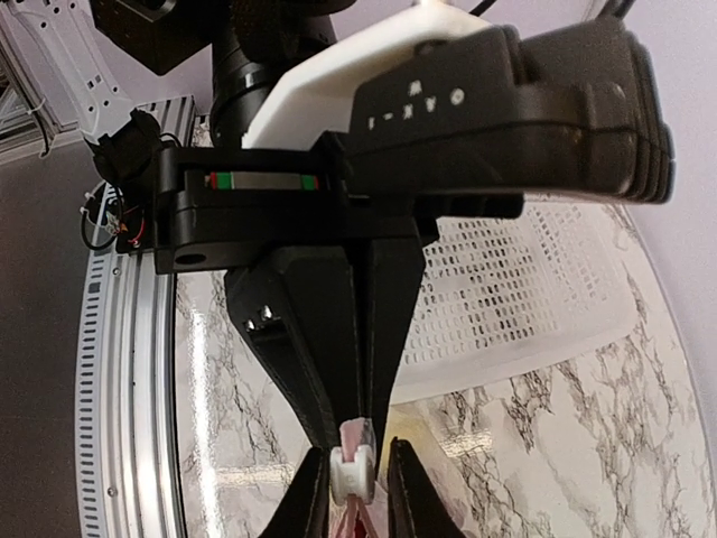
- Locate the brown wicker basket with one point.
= not in this picture
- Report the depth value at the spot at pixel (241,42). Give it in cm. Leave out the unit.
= 11.4
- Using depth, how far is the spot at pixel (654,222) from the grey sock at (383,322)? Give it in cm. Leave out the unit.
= not found
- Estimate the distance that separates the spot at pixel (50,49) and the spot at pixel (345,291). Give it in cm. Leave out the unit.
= 39.8
